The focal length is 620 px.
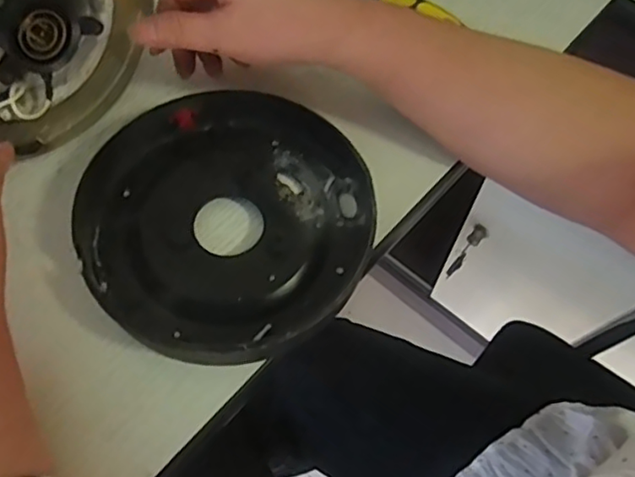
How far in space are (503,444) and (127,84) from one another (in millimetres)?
389

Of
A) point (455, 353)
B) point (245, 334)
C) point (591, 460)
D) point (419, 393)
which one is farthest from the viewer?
point (455, 353)

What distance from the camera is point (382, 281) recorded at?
1135 mm

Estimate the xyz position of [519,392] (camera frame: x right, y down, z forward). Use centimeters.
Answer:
(18.4, 14.0, 56.5)

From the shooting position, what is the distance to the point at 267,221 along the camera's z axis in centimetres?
34.0

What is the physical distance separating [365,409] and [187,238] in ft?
0.987

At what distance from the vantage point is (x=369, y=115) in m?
0.383

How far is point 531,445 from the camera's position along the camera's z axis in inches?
19.35

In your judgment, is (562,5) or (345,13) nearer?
(345,13)

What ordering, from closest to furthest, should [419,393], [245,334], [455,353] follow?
[245,334]
[419,393]
[455,353]

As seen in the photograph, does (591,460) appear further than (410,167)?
Yes

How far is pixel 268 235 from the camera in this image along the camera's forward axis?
329 millimetres

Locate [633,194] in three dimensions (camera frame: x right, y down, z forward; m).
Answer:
(0.176, -0.024, 0.348)

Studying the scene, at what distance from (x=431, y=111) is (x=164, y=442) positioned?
0.221m

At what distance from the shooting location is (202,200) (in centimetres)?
34.0

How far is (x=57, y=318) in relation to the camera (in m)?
0.313

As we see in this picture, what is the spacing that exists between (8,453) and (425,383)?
1.323ft

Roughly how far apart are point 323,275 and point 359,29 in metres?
0.131

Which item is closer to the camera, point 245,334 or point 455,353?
point 245,334

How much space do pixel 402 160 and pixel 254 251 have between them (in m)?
0.112

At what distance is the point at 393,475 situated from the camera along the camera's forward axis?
54.8 centimetres

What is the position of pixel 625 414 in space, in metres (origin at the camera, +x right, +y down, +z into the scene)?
(0.253, 0.145, 0.513)

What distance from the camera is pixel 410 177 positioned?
368mm
